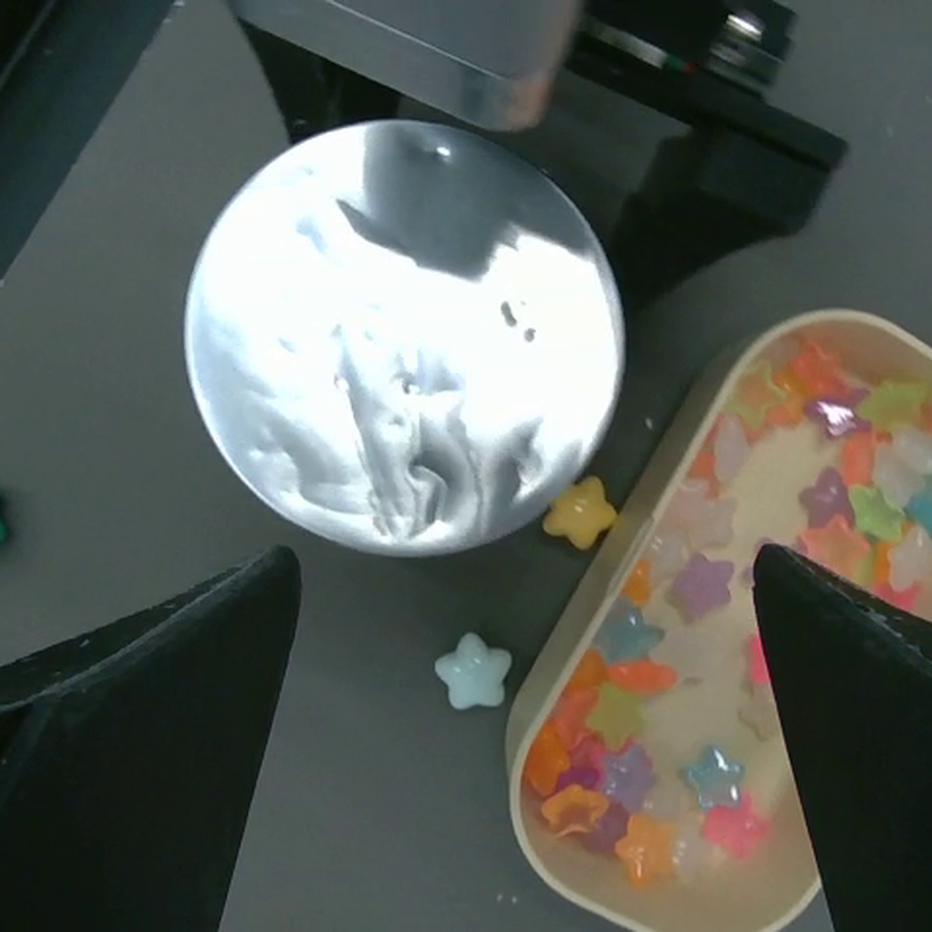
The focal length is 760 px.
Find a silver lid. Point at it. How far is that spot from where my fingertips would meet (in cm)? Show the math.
Where the fingertips would meet: pixel (524, 576), depth ≈ 14.9 cm
Silver lid: pixel (408, 340), depth ≈ 14.6 cm
Forward = object depth - fingertip depth = 14.6 - 14.9 = -0.3 cm
Right of the fingertips ≈ -2.2 cm
Down from the fingertips ≈ -4.5 cm
Straight-line distance = √(forward² + right² + down²) = √((-0.3)² + (-2.2)² + (-4.5)²) = 5.0 cm
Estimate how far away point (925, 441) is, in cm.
23.8
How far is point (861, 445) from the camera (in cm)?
24.5
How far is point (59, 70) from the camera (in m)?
0.239
